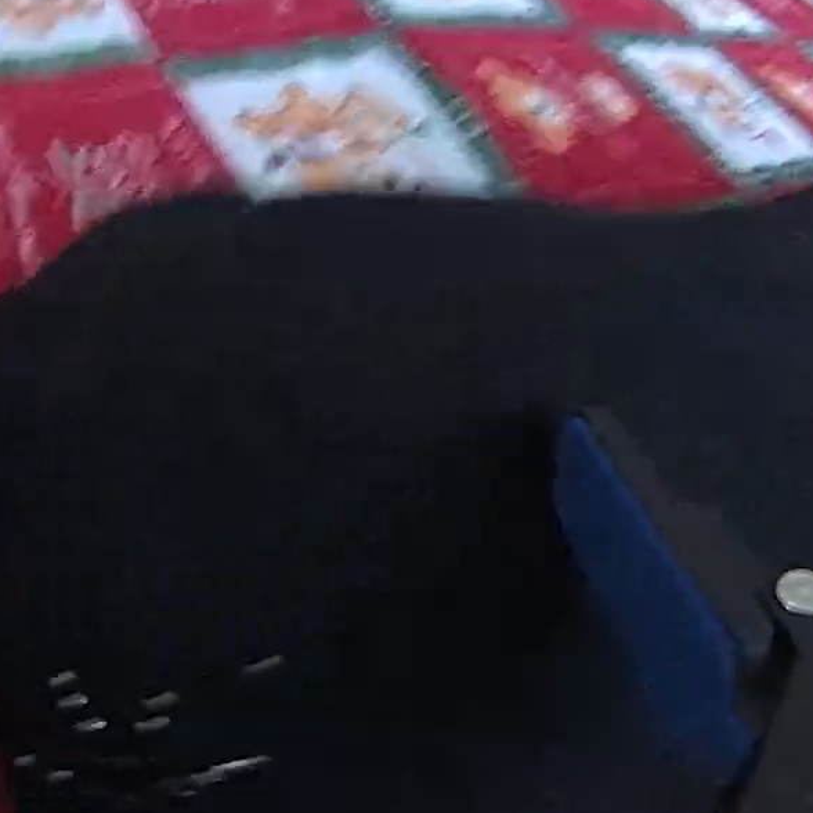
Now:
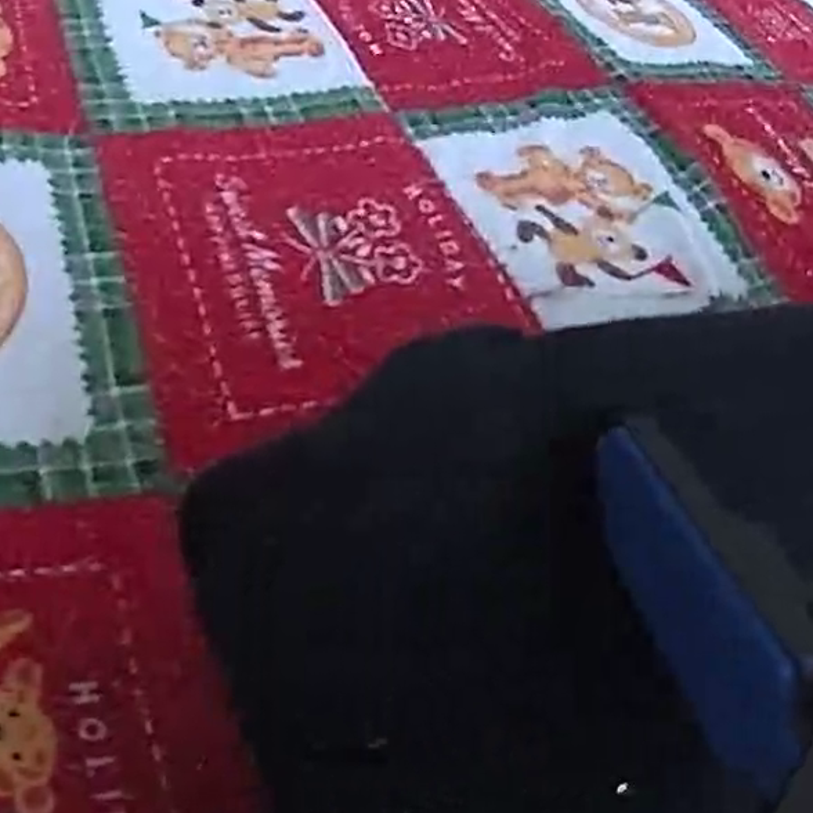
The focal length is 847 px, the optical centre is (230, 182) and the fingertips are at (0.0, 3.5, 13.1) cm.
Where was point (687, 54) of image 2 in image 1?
[470, 3]
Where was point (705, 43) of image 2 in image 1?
out of view
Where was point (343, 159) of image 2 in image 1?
[107, 103]
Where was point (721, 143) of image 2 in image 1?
[492, 80]
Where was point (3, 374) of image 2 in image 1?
out of view
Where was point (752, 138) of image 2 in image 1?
[529, 76]
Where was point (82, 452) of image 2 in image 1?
out of view
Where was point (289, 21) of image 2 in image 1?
out of view
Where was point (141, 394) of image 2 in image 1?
out of view
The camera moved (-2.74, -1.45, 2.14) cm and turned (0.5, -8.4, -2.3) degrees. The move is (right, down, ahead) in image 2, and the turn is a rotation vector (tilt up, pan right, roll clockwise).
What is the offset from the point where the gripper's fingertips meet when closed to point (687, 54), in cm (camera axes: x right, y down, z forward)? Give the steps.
In image 1: (470, 3)
Lens distortion: too large to triangulate
Estimated depth ≈ 27.4 cm
Right of the camera ≈ 16.7 cm
Down from the camera ≈ -4.7 cm
Offset = (right, down, depth) − fingertips = (16.7, -4.7, 27.4) − (0.0, 3.5, 13.1) = (16.7, -8.2, 14.3) cm
If I closed now, would that point be between the fingertips? no
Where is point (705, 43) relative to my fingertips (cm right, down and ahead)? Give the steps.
In image 1: out of view, so can't triangulate
Estimated depth ≈ 28.4 cm
Right of the camera ≈ 18.2 cm
Down from the camera ≈ -5.3 cm
Offset = (right, down, depth) − fingertips = (18.2, -5.3, 28.4) − (0.0, 3.5, 13.1) = (18.2, -8.8, 15.3) cm
If I closed now, would that point be between the fingertips? no
